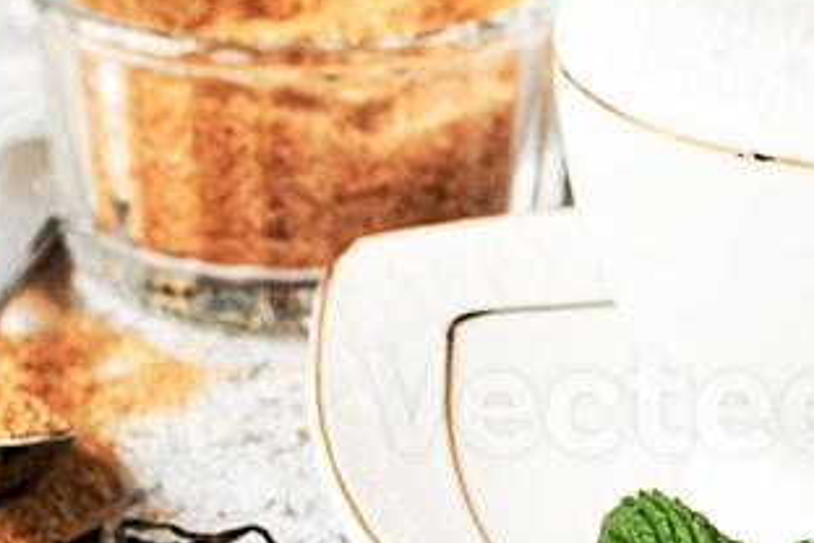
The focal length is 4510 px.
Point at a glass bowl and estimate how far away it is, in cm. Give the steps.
Pixel: (277, 113)
Opposite edges: (53, 144), (549, 71)
Size in pixels = √((549 − 53)² + (144 − 71)²) = 501 px
True size ≈ 7.4 cm
Distance from the camera = focal length × true size / size in pixels = 4510 × 7.4 / 501 = 66.6 cm
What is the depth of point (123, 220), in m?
0.667
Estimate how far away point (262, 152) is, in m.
0.663
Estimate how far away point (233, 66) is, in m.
0.659
